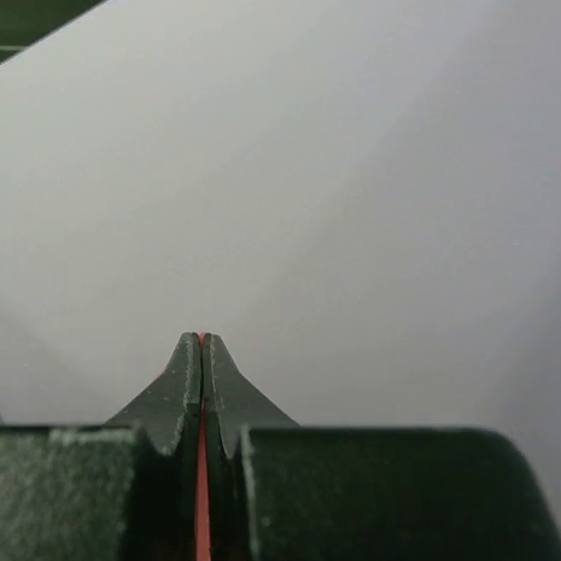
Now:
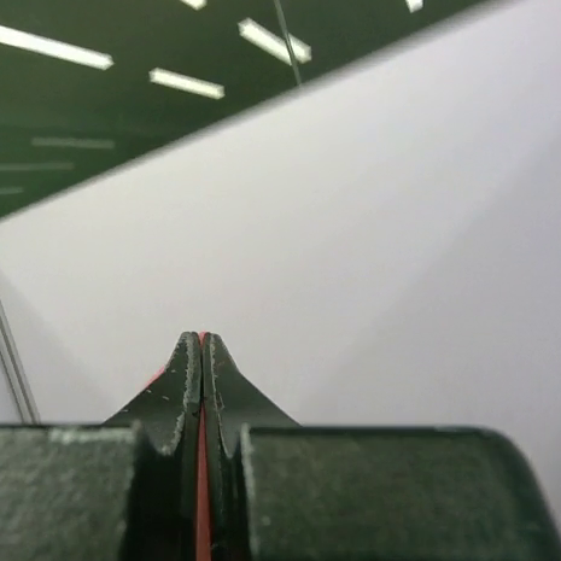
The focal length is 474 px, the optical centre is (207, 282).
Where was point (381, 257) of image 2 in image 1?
[321, 147]
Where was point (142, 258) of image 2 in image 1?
[49, 168]
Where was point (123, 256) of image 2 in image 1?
[27, 167]
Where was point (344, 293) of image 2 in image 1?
[280, 194]
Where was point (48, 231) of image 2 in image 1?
out of view
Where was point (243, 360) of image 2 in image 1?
[173, 278]
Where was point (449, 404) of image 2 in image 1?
[399, 313]
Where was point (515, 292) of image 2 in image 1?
[476, 180]
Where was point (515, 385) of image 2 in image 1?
[471, 288]
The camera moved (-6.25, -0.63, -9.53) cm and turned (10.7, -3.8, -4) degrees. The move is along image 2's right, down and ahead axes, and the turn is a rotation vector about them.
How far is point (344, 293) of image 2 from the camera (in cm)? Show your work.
Same point in image 1: (280, 194)
Lens distortion: small
Corrected for the turn = (280, 194) rotated by (-10.7, 3.8, 4) degrees = (314, 289)
Shift in x = 314 - 344 = -30 px
Pixels from centre = 314 - 207 = 107 px
Depth = (focal length * move right - pixels from centre * move ahead) / shift = (474 * (-6.25) - 107 * (-9.53)) / (-30) = (-2962.5 - (-1019.71)) / (-30) = -1942.79 / (-30) = 64.8 cm
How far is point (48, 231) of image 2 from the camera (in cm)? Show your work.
Same point in image 1: out of view, so can't triangulate
Estimated depth: about 87.4 cm
